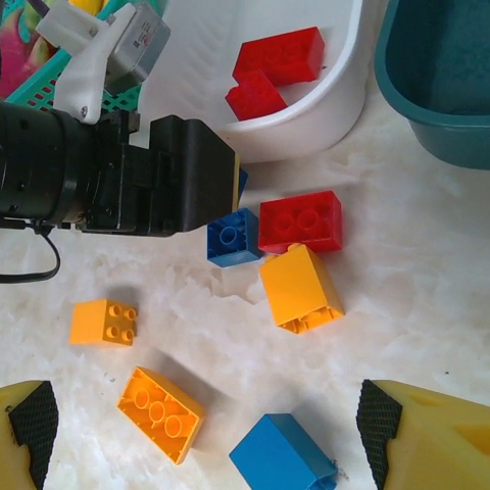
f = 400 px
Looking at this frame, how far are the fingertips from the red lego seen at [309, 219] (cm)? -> roughly 17.2 cm
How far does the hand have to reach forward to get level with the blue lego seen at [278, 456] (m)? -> roughly 0.065 m
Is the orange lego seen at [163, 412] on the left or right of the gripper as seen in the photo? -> left
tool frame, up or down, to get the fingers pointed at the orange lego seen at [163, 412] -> down
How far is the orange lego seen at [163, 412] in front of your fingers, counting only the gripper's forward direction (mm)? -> roughly 116 mm
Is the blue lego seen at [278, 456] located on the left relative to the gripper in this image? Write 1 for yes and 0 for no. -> 0
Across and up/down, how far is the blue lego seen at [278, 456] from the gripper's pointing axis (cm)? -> right 3.5 cm, down 10.6 cm
